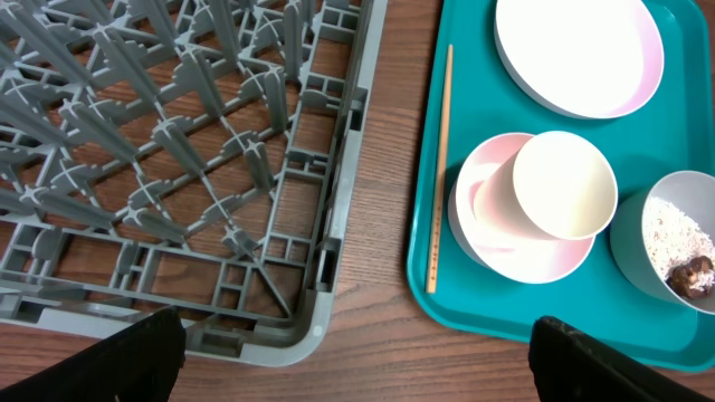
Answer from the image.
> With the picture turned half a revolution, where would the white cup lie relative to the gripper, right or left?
Left.
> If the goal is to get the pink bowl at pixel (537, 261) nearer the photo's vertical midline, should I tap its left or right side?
Right.
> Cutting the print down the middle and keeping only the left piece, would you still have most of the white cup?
No.
